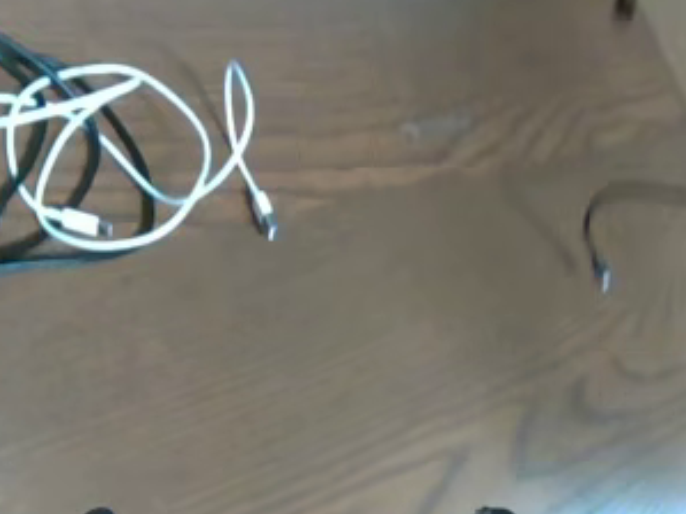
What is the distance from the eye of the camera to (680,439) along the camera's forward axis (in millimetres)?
662

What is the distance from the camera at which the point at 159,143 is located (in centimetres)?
41.9

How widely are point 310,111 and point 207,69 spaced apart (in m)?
0.079

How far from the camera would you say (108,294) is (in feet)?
1.204

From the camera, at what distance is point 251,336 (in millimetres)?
412

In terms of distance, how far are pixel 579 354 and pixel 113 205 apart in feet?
1.300

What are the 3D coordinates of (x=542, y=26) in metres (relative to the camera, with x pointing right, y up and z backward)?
(0.198, 0.231, -0.768)

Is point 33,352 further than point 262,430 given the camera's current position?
No

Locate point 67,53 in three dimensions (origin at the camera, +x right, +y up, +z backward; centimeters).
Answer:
(-15.0, 11.0, -40.1)

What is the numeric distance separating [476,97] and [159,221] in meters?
0.343

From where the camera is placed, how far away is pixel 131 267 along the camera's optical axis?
381mm

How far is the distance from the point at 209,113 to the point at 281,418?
0.612ft

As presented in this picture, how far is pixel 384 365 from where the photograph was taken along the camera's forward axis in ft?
1.537

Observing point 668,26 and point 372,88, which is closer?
point 372,88

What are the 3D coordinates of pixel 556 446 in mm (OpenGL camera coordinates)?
(155, -139, -550)

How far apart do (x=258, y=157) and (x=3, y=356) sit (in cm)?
20.1

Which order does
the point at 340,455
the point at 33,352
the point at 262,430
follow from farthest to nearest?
the point at 340,455
the point at 262,430
the point at 33,352

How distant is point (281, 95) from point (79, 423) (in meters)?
0.256

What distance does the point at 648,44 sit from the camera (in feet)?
3.049

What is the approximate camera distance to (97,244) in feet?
1.208

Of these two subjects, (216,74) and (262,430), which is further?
(216,74)

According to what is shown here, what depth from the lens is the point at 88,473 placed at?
12.97 inches

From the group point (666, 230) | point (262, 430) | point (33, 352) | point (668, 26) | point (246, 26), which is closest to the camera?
point (33, 352)
